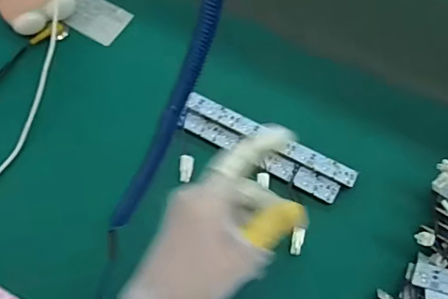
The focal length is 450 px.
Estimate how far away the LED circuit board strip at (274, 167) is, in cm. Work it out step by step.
Edges: (182, 117), (337, 196)
True span: about 17.4 cm
Span in pixels = sqrt((337 - 182)^2 + (196 - 117)^2) = 174 px
Distance from the camera = focal length * true span / span in pixels = 450 * 17.4 / 174 = 45.0 cm
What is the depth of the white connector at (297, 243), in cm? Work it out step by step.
Edges: (300, 227), (294, 256)
True span: about 2.7 cm
Span in pixels = sqrt((300 - 294)^2 + (256 - 227)^2) = 30 px
Distance from the camera = focal length * true span / span in pixels = 450 * 2.7 / 30 = 40.5 cm
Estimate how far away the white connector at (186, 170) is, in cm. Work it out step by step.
Edges: (186, 154), (185, 183)
True span: about 2.7 cm
Span in pixels = sqrt((186 - 185)^2 + (183 - 154)^2) = 29 px
Distance from the camera = focal length * true span / span in pixels = 450 * 2.7 / 29 = 41.9 cm
